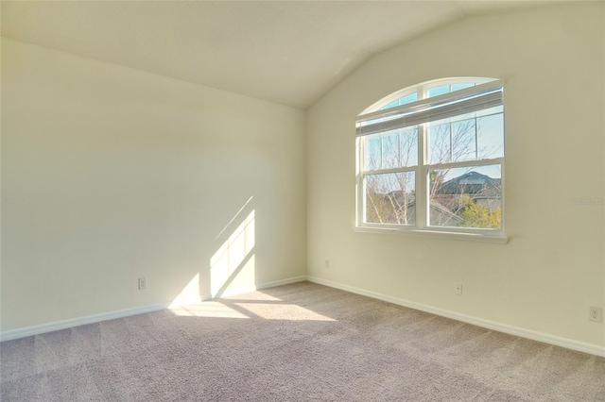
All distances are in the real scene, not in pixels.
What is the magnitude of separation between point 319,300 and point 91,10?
3.42 metres

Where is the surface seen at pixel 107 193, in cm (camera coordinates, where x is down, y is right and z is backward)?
(-7, -184, -303)

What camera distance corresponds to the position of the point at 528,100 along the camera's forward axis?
2.65 m

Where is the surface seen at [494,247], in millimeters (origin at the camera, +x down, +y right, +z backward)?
(413, 1697, -2834)

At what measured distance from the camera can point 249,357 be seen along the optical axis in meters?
2.33

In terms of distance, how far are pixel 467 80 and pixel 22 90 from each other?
3928 millimetres

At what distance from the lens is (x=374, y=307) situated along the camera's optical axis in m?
3.45

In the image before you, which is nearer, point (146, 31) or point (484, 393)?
point (484, 393)

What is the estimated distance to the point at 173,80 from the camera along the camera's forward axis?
11.3 feet

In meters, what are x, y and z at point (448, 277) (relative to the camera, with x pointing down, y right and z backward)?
(0.75, 1.43, -3.15)

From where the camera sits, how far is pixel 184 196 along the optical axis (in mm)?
3521

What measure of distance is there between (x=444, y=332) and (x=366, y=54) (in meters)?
3.02

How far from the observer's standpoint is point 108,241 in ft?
9.96

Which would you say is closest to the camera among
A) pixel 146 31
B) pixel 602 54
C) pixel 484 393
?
pixel 484 393

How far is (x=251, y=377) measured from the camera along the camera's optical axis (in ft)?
6.75

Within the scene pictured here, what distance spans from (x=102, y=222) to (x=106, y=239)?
0.54 ft

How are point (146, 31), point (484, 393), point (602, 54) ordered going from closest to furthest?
1. point (484, 393)
2. point (602, 54)
3. point (146, 31)

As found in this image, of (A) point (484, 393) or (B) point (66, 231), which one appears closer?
(A) point (484, 393)

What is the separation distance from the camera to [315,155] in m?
4.57

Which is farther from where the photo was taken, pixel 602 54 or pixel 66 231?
pixel 66 231

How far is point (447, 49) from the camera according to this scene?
10.3 feet

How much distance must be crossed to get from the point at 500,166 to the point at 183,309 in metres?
3.39

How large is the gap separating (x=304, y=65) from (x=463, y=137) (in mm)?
1877
